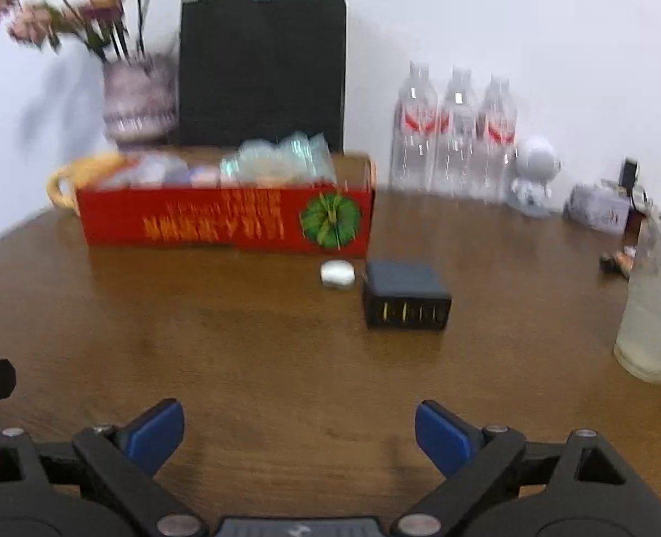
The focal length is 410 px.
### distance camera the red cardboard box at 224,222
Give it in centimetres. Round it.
40 centimetres

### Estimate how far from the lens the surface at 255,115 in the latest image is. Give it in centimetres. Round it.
57 centimetres

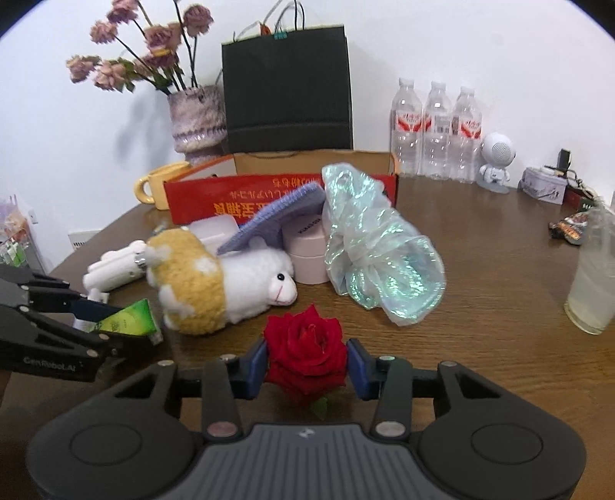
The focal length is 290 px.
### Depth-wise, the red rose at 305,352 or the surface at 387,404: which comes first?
the surface at 387,404

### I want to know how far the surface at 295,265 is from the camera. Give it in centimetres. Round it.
27 centimetres

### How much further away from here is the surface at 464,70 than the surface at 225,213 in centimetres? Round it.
6 centimetres

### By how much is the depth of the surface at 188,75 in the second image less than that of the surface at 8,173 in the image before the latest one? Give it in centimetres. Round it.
27 centimetres

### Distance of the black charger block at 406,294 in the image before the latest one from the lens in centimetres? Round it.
28 centimetres

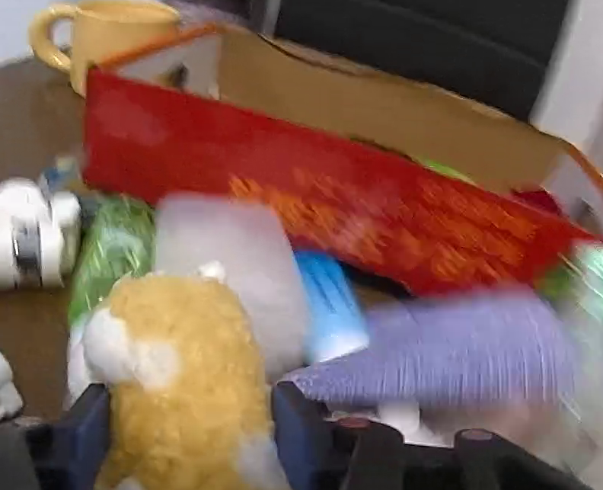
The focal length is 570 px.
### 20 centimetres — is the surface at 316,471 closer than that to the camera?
yes

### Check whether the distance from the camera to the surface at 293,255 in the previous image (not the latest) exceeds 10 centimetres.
yes

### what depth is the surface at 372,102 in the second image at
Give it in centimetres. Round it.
53 centimetres

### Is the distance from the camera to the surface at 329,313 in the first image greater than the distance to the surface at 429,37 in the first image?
no

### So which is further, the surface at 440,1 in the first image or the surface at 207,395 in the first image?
the surface at 440,1 in the first image

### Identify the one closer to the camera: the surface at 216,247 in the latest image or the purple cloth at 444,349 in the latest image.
the purple cloth at 444,349 in the latest image

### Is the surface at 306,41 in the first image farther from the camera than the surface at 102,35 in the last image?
yes

